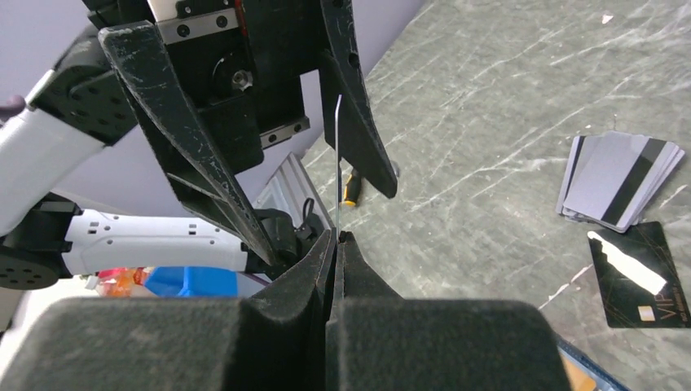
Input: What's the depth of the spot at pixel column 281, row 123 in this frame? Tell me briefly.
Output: Around 240 millimetres.
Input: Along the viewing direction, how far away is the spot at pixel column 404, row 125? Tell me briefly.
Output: Approximately 560 millimetres.
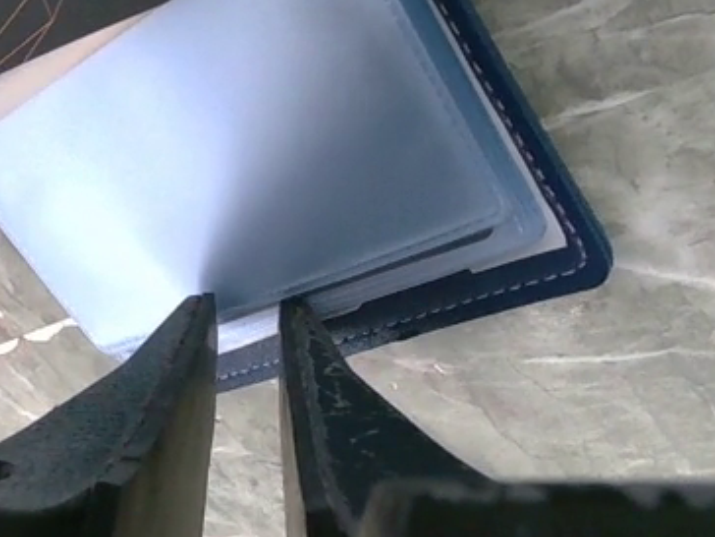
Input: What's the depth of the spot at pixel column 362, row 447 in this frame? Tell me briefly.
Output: Around 84 millimetres.
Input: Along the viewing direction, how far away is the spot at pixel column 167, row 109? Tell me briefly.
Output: Approximately 131 millimetres.
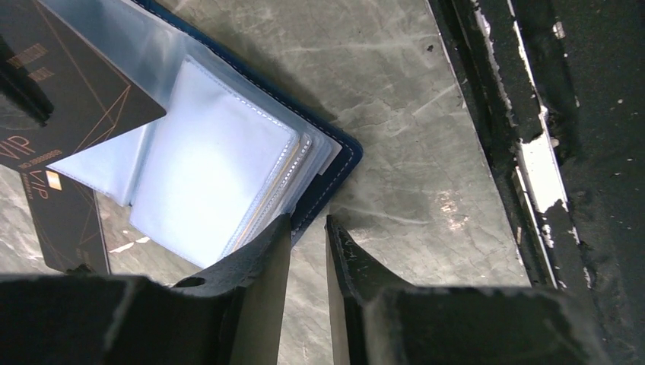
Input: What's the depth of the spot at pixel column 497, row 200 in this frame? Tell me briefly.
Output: Around 128 millimetres.
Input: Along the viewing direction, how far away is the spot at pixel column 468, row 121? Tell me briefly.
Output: Approximately 118 millimetres.
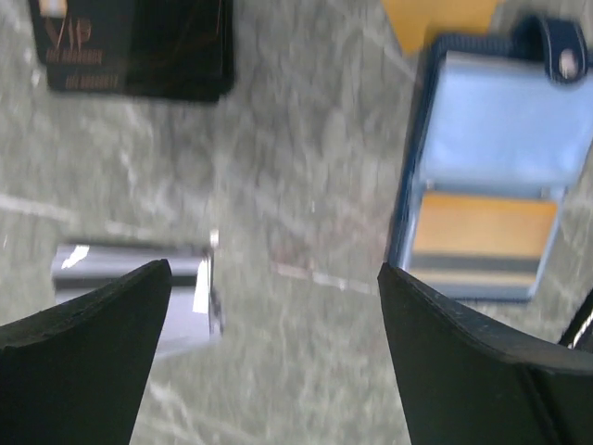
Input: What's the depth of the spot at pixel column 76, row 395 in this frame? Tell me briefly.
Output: Around 84 millimetres.
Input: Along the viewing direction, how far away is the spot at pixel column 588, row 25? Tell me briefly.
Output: Approximately 214 millimetres.
